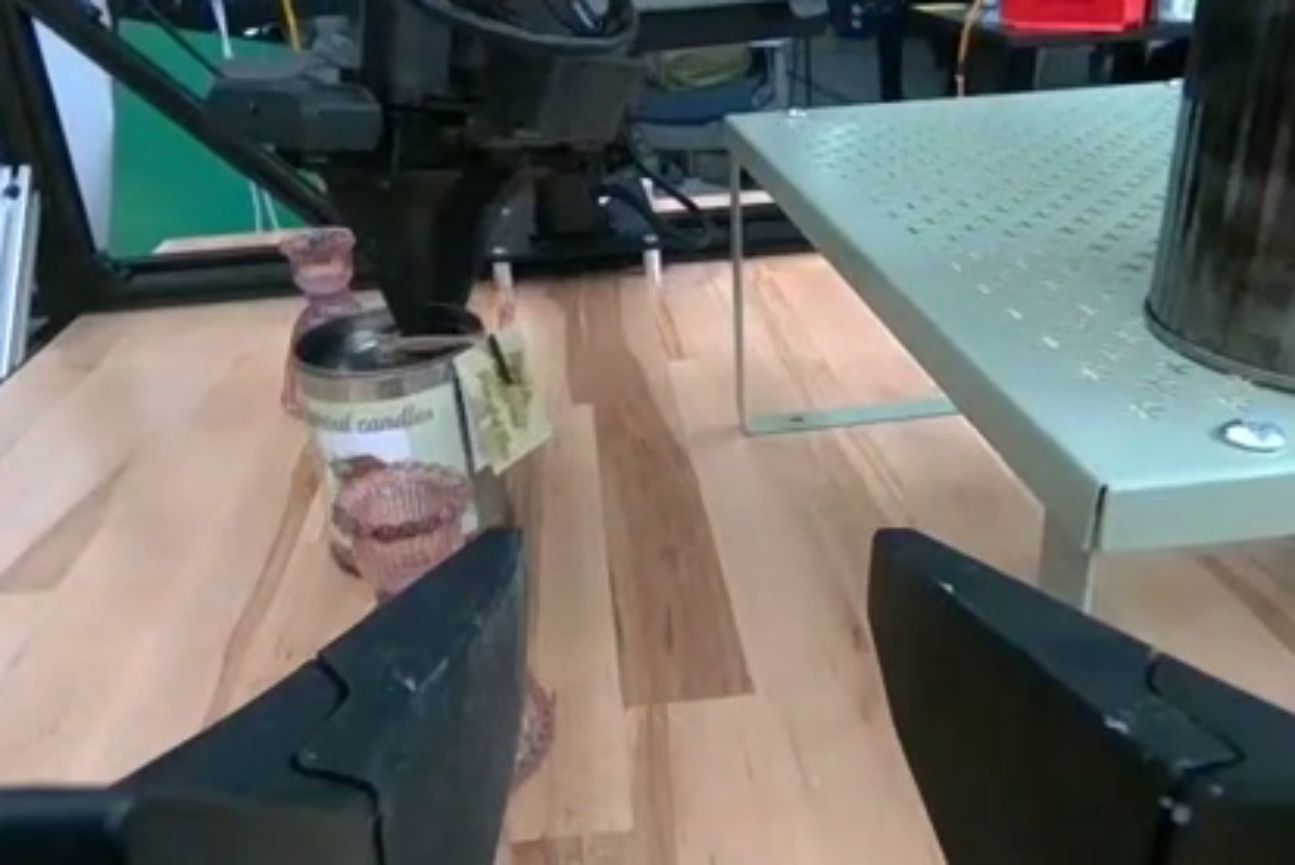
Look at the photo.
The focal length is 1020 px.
**Question:** Before I go further, how long is the paper tag? A rough figure will do. Tell me briefly.
**Answer:** I'd put the paper tag at 2 inches.

